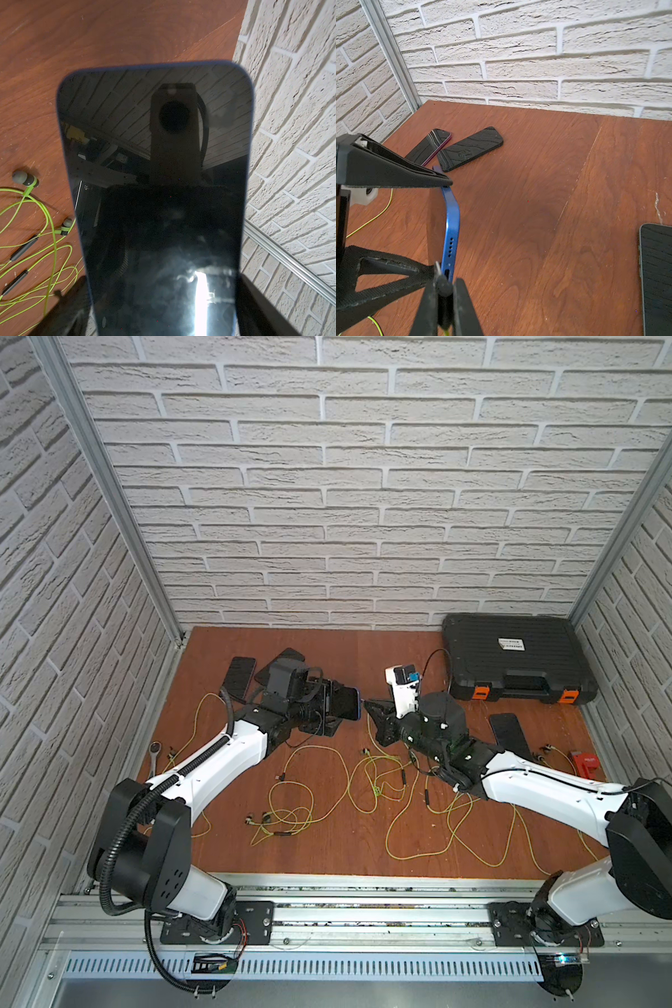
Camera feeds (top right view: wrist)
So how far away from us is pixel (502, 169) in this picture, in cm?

Around 43.1 centimeters.

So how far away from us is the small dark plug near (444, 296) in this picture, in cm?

Around 7.8 centimeters.

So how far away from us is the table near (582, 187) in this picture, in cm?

Around 38.0 centimeters.

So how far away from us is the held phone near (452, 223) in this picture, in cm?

Around 12.5 centimeters.

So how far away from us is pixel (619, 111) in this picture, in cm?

Around 47.6 centimeters.

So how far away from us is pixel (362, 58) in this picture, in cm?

Around 53.5 centimeters.

